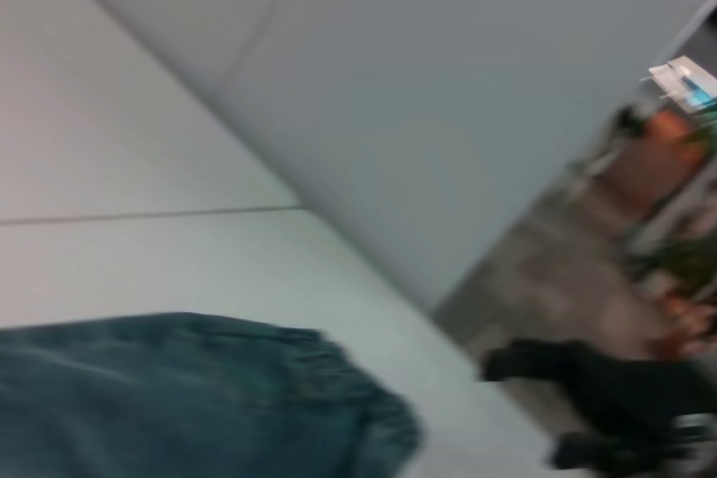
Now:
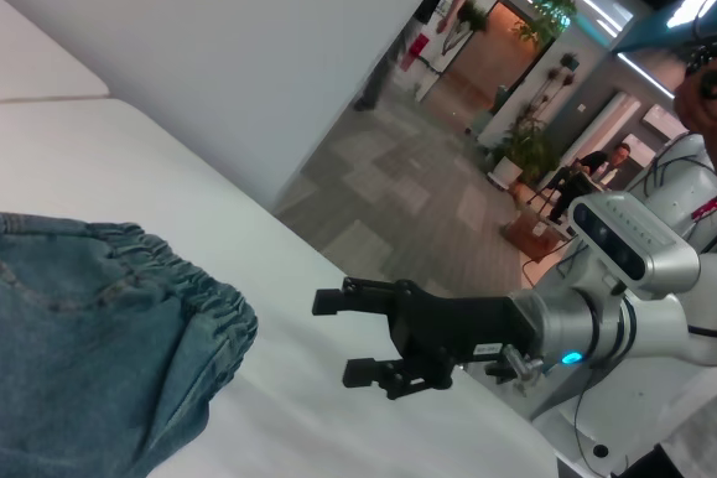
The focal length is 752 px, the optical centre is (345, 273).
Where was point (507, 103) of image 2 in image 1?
[662, 212]
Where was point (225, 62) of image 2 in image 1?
[400, 180]
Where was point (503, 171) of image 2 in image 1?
[652, 282]
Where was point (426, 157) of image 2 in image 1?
[571, 263]
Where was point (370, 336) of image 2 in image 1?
[525, 454]
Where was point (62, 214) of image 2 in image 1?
[255, 316]
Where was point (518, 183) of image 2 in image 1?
[668, 296]
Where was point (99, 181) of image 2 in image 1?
[285, 285]
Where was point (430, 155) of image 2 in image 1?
[575, 260]
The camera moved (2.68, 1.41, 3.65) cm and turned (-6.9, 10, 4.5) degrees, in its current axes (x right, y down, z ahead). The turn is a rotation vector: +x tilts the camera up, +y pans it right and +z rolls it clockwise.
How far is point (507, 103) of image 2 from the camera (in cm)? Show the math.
Same point in image 1: (662, 212)
Lens distortion: small
Without the rotation = (662, 212) rotated by (6.9, -10, -4.5) degrees = (512, 106)
Shift in x = 512 - 507 = 5 px, too small to triangulate
Depth by eye ≈ 554.8 cm
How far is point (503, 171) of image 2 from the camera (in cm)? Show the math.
Same point in image 1: (652, 282)
Lens distortion: small
Without the rotation = (652, 282) rotated by (6.9, -10, -4.5) degrees = (506, 175)
Shift in y = 175 - 171 = 4 px, too small to triangulate
Depth by eye ≈ 541.4 cm
